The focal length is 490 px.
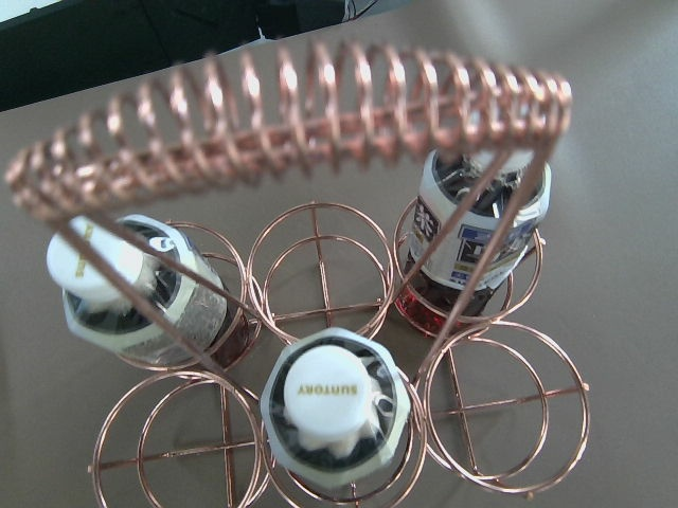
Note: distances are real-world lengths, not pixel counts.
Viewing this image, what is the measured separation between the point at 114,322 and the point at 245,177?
17.2 cm

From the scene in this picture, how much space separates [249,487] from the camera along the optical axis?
1.156ft

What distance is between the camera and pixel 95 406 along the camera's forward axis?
37.2 cm

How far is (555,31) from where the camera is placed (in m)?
0.484

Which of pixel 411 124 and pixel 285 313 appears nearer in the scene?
pixel 411 124

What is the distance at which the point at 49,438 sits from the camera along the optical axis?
0.364 meters

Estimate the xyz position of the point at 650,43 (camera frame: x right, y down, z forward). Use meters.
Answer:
(0.304, -0.208, 0.478)

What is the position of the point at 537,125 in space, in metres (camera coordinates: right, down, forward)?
(0.037, -0.025, 0.093)

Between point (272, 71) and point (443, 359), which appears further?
point (272, 71)

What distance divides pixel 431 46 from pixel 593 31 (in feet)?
0.531

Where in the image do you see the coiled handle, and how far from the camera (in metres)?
(296,118), 0.089 metres

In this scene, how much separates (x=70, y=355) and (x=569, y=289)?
40.0 cm

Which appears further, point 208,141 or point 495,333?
point 495,333

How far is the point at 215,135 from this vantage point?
3.49 inches

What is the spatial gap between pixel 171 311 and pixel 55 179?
0.161 m

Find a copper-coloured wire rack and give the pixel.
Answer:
(506,405)

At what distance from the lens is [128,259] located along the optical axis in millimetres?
219

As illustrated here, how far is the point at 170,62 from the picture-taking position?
0.535m

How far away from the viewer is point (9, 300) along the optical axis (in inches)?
15.74
